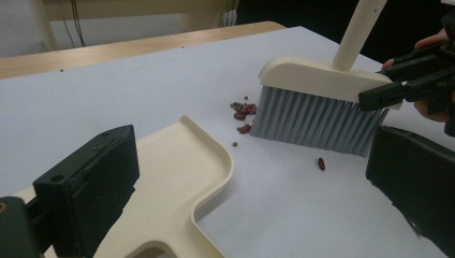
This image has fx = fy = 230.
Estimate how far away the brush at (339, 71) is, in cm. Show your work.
Physical size ≈ 12.5 cm
Edges: (272, 61), (389, 80)
Apparent size = sqrt((389 - 272)^2 + (80 - 61)^2) = 119 px
Distance from the camera = focal length * physical size / apparent size = 230 * 12.5 / 119 = 24.2 cm
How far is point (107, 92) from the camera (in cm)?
30.1
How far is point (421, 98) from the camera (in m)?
0.231
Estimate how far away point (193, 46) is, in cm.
44.6
